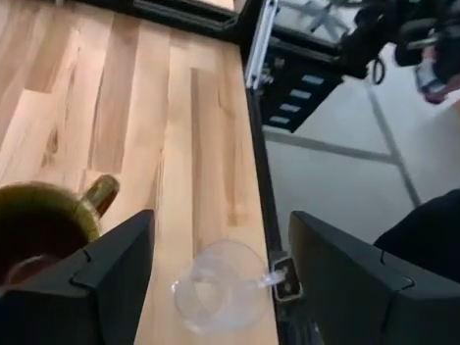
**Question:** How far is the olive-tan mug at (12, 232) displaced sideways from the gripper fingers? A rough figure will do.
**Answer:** 16 cm to the left

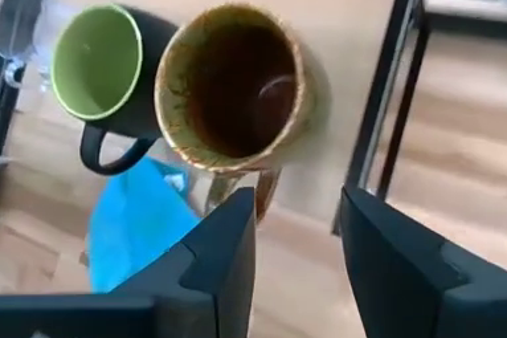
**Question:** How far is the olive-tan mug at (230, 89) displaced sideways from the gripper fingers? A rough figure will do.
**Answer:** 4 cm to the left

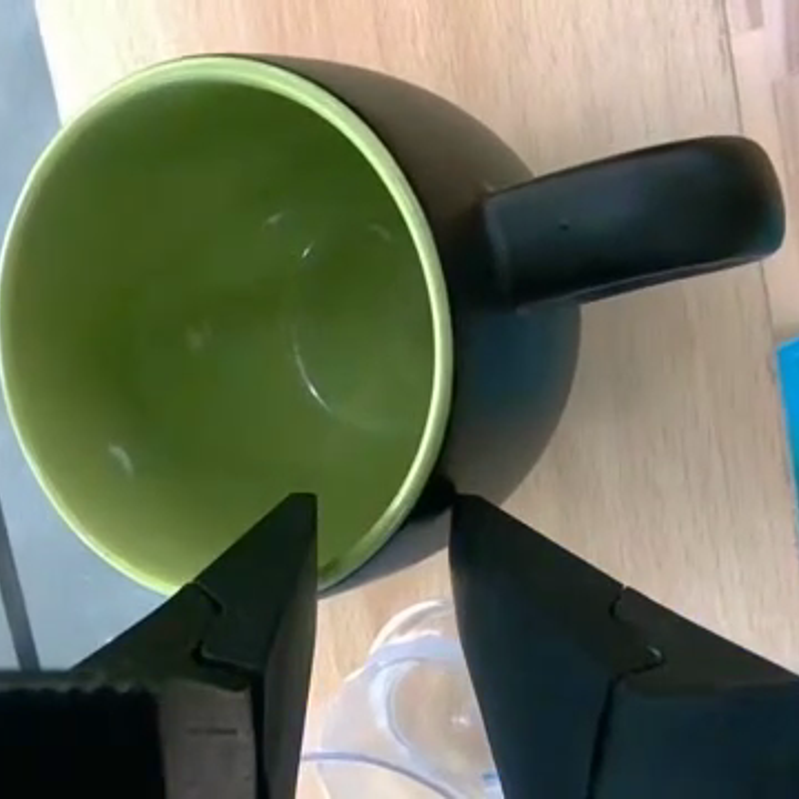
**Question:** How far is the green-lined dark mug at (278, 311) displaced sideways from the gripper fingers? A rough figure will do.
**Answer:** 2 cm to the left

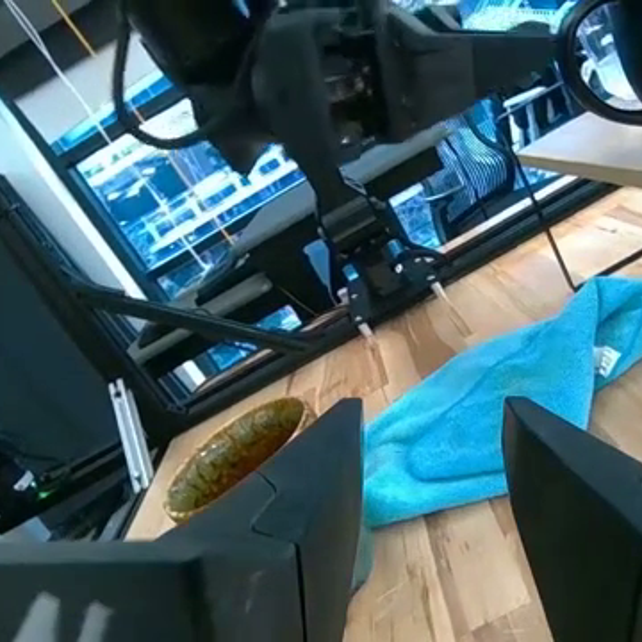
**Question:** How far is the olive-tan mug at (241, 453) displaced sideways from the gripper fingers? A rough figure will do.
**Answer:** 11 cm to the left

